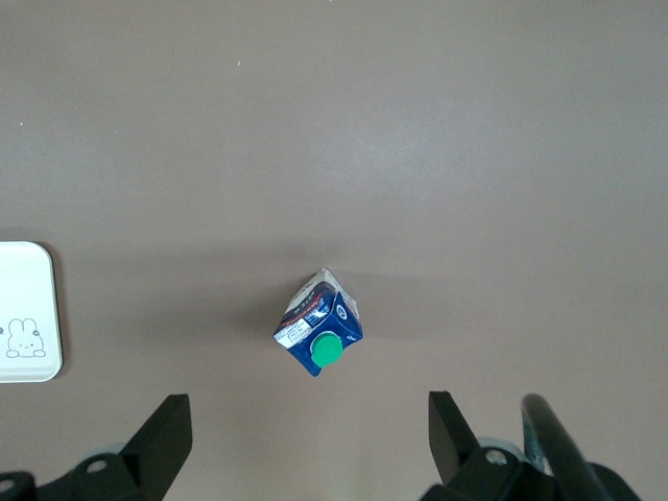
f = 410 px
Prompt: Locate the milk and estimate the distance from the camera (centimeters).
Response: (318, 327), 42.7 centimetres

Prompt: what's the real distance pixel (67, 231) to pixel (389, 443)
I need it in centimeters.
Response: 60.7 centimetres.

